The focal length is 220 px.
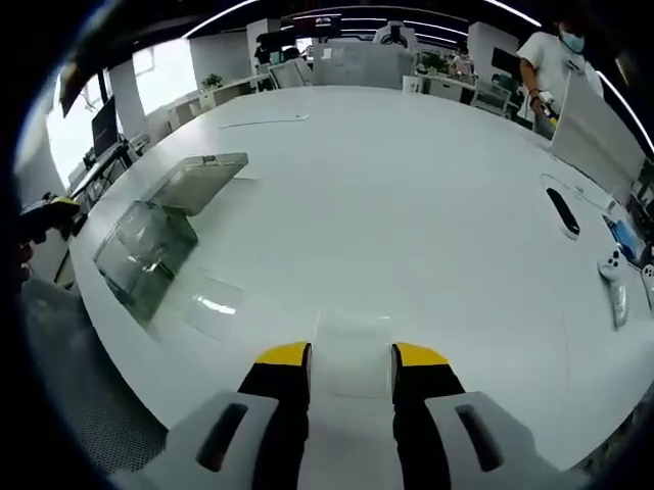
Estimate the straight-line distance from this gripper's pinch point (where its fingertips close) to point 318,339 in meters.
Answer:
0.034

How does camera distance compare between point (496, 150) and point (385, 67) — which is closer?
point (496, 150)

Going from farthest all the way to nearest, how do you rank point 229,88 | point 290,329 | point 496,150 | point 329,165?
1. point 229,88
2. point 496,150
3. point 329,165
4. point 290,329

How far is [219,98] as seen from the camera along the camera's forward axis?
282.1 cm

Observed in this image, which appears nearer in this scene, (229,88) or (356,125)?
(356,125)

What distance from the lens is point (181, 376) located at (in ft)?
0.389

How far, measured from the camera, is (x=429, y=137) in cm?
37.2

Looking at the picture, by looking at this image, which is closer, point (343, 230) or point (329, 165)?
point (343, 230)

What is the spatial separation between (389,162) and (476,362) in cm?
27.7

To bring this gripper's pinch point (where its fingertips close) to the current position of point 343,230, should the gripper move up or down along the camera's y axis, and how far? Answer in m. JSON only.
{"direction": "up", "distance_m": 0.075}

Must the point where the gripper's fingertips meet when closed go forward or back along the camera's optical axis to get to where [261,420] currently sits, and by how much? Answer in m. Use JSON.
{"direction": "back", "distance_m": 0.080}

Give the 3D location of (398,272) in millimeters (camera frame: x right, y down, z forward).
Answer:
(46, 19, 180)

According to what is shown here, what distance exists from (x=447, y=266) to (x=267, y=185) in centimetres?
24.0

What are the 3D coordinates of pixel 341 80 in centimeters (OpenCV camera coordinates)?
(-1.0, -90.5, 89.1)

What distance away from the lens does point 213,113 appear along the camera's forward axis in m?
0.717

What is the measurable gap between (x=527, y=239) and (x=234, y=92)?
4.891 metres

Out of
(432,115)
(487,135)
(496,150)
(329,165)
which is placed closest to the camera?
(329,165)

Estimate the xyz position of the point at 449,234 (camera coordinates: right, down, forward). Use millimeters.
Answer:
(109, -16, 205)

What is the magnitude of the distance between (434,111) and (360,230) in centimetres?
58.7

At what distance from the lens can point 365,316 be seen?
0.156 metres

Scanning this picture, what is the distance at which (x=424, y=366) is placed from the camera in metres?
0.078

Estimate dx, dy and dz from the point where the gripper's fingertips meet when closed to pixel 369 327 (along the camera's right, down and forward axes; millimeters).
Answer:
(7, 1, 22)

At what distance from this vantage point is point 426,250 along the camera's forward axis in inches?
7.60

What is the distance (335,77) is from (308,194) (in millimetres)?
1060

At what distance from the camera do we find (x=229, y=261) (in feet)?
0.629

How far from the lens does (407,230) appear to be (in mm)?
210

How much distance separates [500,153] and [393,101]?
16.00 inches
